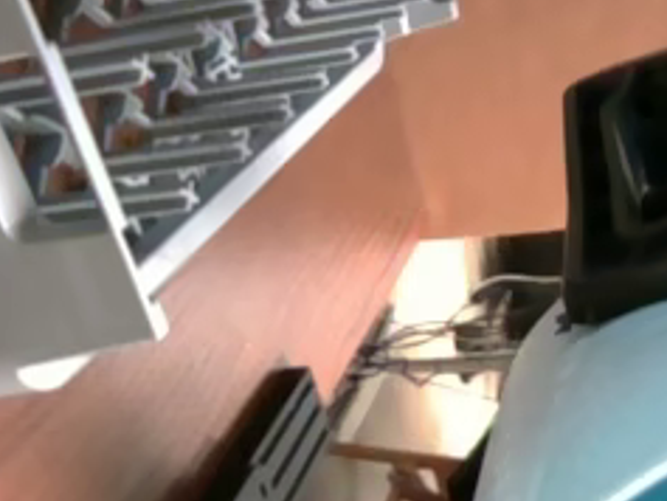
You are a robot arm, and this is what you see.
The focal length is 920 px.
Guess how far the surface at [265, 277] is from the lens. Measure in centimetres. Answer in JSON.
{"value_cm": 62.8}

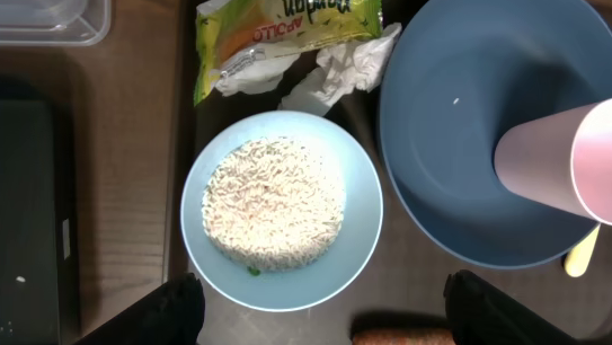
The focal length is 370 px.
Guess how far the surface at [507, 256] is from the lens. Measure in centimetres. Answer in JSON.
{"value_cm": 25.2}

